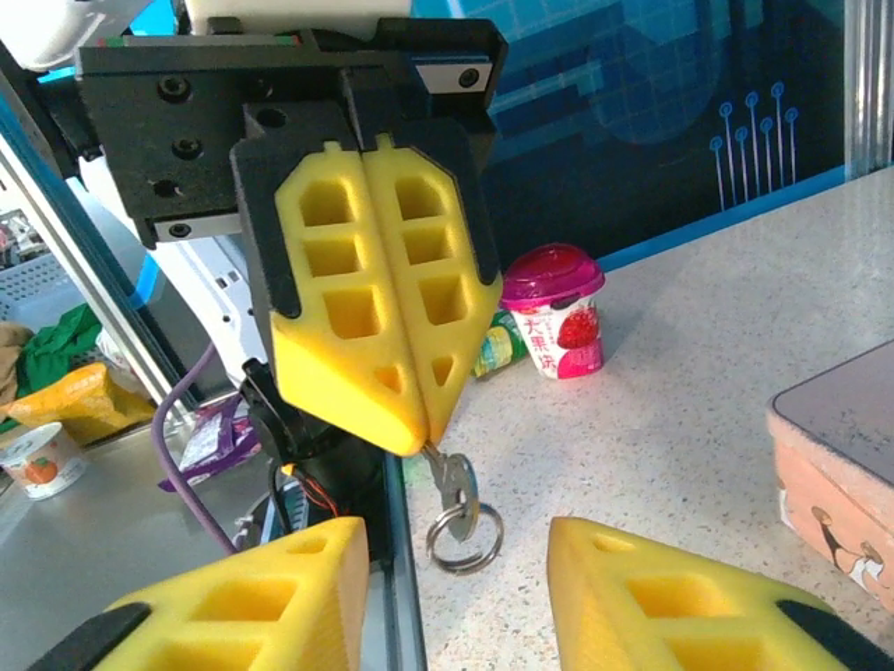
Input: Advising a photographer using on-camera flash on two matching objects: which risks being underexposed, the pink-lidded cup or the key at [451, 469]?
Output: The pink-lidded cup
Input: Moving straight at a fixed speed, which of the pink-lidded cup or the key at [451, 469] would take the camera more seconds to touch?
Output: The pink-lidded cup
